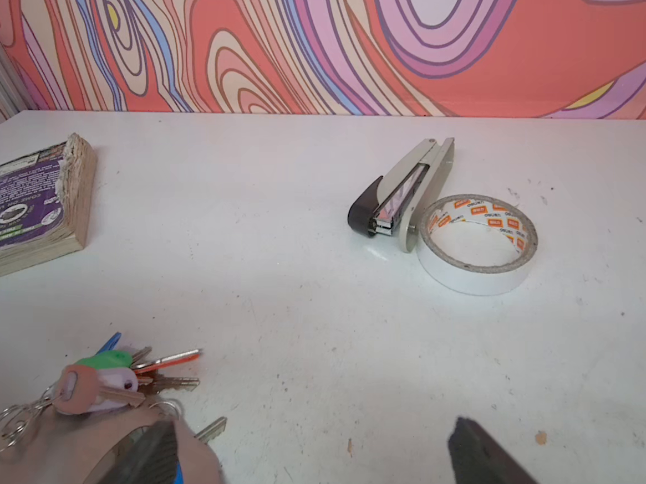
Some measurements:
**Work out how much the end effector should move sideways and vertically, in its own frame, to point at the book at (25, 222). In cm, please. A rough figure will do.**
29 centimetres to the left / 8 centimetres down

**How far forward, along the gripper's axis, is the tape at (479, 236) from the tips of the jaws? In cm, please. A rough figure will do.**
23 centimetres

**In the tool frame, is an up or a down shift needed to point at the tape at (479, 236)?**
down

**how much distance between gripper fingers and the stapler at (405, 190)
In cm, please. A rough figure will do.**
29 centimetres

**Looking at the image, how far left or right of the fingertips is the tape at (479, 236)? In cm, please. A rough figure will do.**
16 centimetres to the right

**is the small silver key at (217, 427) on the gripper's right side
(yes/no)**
no

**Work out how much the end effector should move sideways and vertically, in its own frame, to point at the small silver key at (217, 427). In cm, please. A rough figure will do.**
6 centimetres to the left / 13 centimetres down

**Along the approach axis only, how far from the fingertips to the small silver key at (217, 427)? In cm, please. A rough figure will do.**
10 centimetres

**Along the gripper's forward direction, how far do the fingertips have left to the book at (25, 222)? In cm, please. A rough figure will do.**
29 centimetres

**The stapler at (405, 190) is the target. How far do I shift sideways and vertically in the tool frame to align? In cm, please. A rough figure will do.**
10 centimetres to the right / 4 centimetres down

